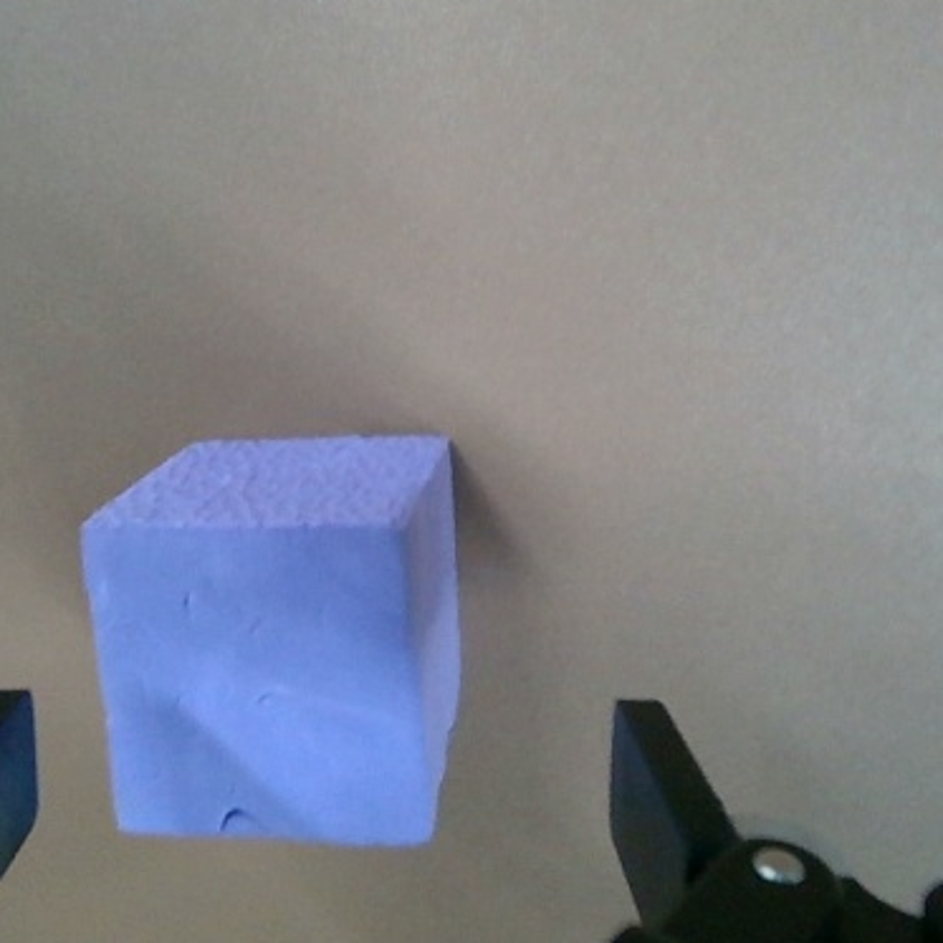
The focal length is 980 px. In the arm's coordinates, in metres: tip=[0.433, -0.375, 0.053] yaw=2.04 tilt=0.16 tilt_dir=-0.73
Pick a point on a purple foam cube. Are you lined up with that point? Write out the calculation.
Purple foam cube: pixel (281, 645)
Spot straight below the gripper: (325, 747)
Offset right in the image ≈ -0.006 m
Offset up in the image ≈ 0.019 m
Image right, in the arm's axes = (cos(yaw), sin(yaw)) = (cos(2.04), sin(2.04)) = (-0.452, 0.892)
Image up, in the arm's axes = (-sin(yaw), cos(yaw)) = (-0.892, -0.452)
Move = offset right × image right + offset up × image up = -0.006 × (-0.452, 0.892) + 0.019 × (-0.892, -0.452) = (-0.014, -0.014) m
Goal = tip + move = (0.433, -0.375) + (-0.014, -0.014) = (0.419, -0.389) m
Length of the move = √((-0.014)² + (-0.014)²) = 0.01980 m
Lined up (within 0.02 m)? 0.01980 < 0.02, so yes
